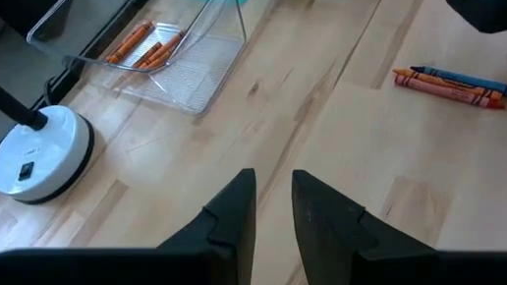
[request] Work out how far left or right the orange crayon located at x=437, y=81 is from the claw. Use cm.
[reply] Right by 17.1 cm.
[request] if the hand moves 10 cm straight ahead, does it still fall short of the orange crayon located at x=437, y=81
(yes/no)
[reply] Yes.
